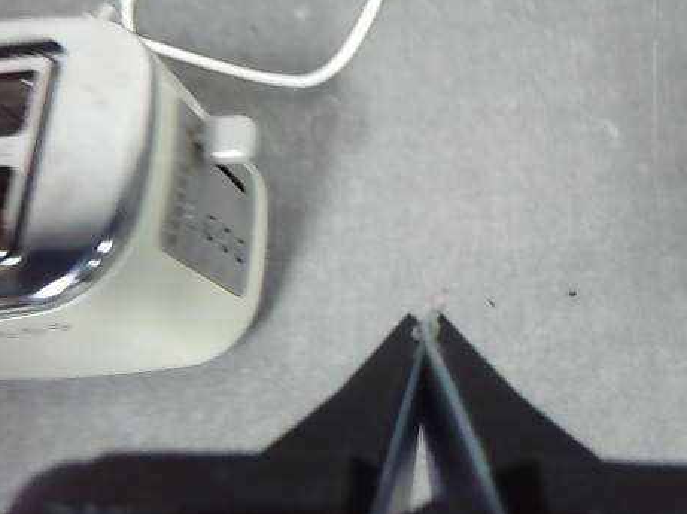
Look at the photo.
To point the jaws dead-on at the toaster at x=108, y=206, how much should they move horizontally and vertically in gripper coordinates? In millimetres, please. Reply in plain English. The sideways and vertical offset from the gripper's axis to the toaster at x=108, y=206 is 141mm to the left and 36mm down.
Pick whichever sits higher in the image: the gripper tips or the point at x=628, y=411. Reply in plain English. The gripper tips are higher in the image.
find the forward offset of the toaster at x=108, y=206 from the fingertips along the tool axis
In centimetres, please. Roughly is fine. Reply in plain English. Measured along the approach axis, the fingertips are short of the toaster at x=108, y=206 by 15cm.
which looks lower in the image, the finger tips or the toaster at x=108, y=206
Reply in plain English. The finger tips are lower in the image.
